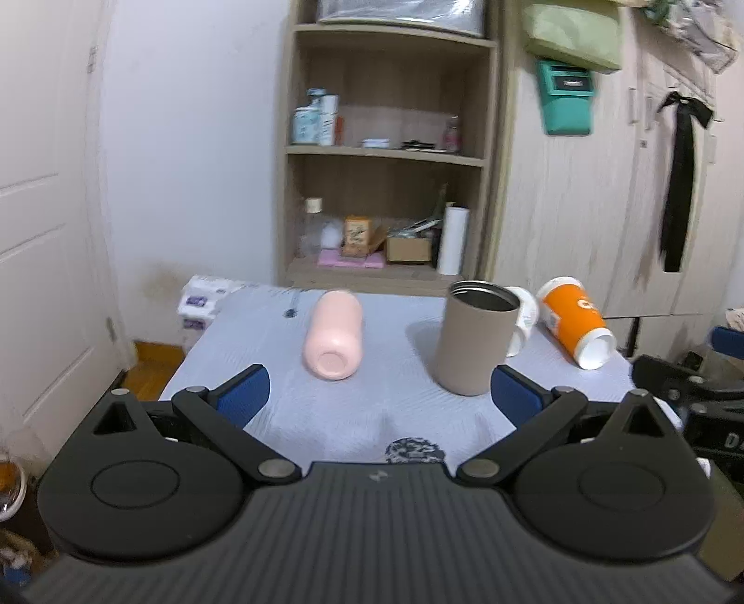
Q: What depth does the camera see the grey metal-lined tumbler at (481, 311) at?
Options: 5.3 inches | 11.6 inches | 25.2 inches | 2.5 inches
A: 11.6 inches
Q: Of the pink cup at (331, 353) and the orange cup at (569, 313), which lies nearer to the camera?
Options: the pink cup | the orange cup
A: the pink cup
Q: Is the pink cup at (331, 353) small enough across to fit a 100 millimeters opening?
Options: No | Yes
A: Yes
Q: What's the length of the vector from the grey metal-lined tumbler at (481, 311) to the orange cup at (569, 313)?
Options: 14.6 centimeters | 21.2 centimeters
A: 21.2 centimeters
